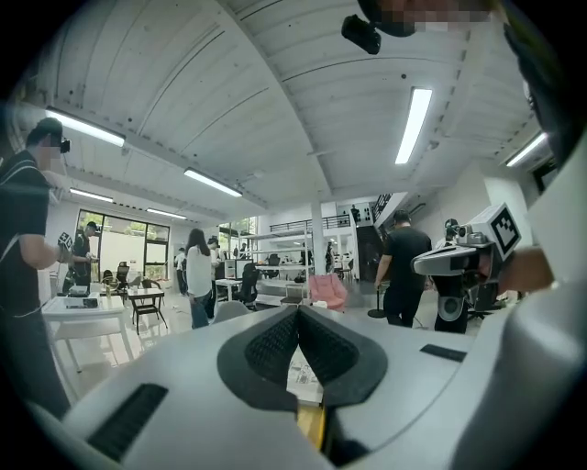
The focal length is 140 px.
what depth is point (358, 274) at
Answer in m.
4.43

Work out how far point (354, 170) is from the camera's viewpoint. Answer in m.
2.55

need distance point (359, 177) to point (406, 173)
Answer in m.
1.13

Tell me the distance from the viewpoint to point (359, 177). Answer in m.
2.80

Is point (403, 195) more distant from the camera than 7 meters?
no

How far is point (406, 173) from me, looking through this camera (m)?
2.49

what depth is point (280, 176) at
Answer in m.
2.76

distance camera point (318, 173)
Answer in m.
2.41

